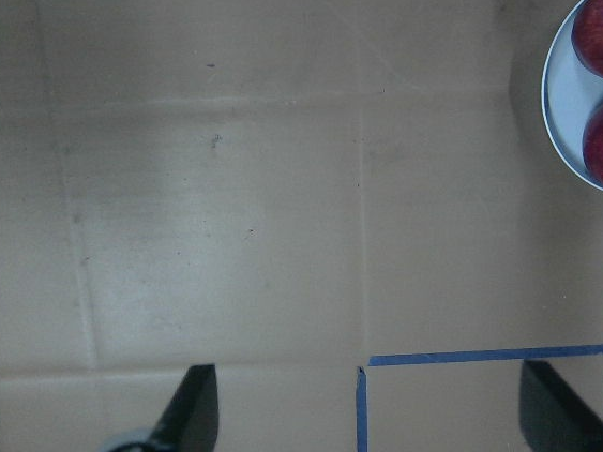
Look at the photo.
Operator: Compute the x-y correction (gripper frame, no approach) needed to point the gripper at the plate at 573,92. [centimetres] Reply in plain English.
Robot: Move the gripper 18.5 cm to the right and 11.7 cm up.
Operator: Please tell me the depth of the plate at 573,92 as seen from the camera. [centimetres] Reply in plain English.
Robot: 40.4 cm from the camera.
